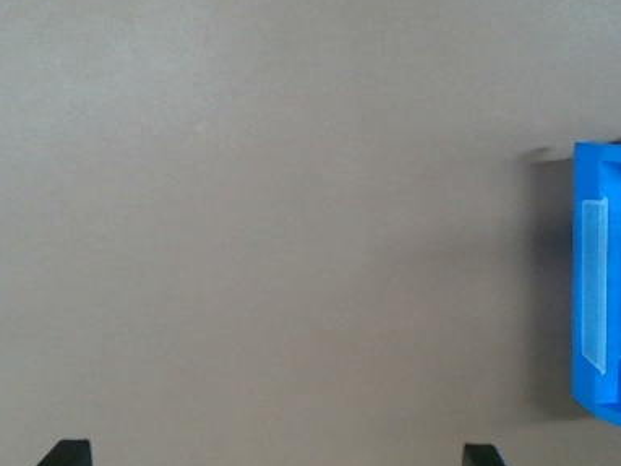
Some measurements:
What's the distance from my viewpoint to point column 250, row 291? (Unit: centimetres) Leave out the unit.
62.6
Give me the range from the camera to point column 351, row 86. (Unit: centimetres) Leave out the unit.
58.3
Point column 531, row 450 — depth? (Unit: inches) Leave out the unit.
25.3
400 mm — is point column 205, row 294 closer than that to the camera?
Nope.
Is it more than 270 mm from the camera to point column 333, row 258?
Yep.
